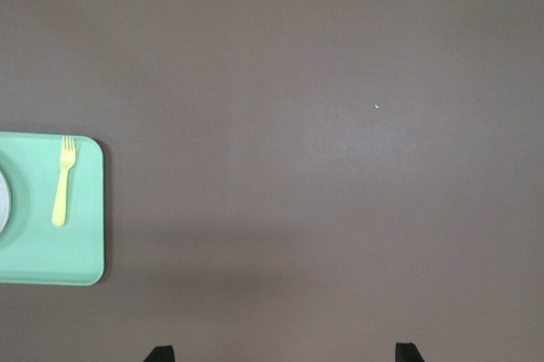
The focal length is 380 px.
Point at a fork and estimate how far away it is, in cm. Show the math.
Pixel: (69, 146)
Edge pixels: (59, 225), (70, 136)
Size in pixels = sqrt((70 - 59)^2 + (225 - 136)^2) = 90 px
True size: about 16.0 cm
Distance = focal length * true size / size in pixels = 380 * 16.0 / 90 = 67.6 cm
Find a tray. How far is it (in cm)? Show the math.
Pixel: (41, 252)
Edge pixels: (51, 135), (51, 283)
Size in pixels = 283 - 135 = 148 px
True size: about 26.5 cm
Distance = focal length * true size / size in pixels = 380 * 26.5 / 148 = 68.0 cm
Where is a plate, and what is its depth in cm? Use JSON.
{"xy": [4, 193], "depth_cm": 65.0}
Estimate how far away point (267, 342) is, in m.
0.70
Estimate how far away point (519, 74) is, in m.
0.65
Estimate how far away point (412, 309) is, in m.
0.70
